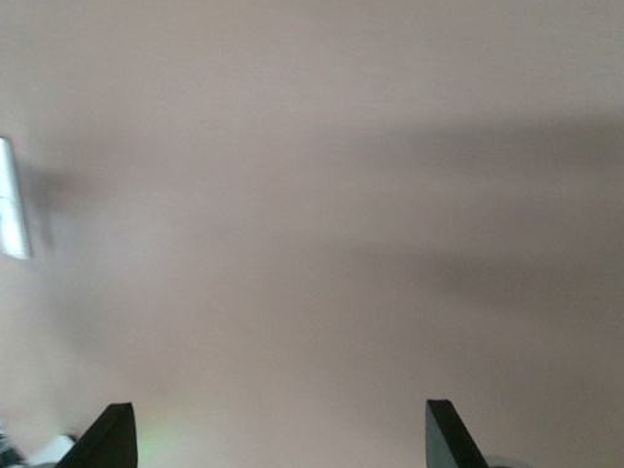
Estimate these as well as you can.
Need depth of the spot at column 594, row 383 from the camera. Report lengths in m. 0.312 m
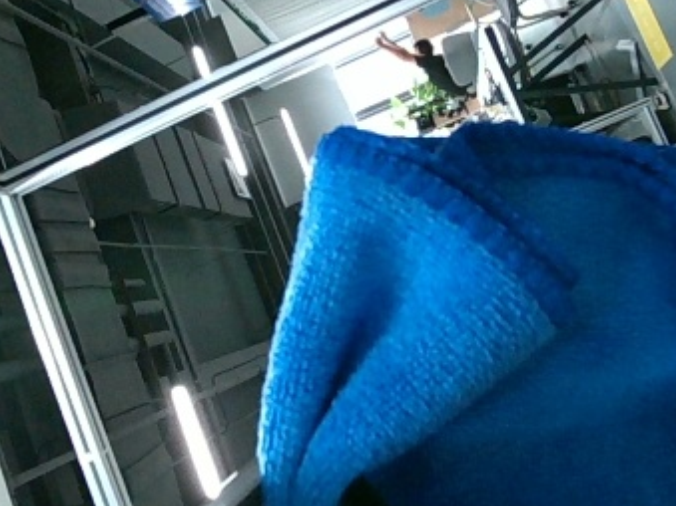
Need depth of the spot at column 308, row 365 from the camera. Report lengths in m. 0.127 m
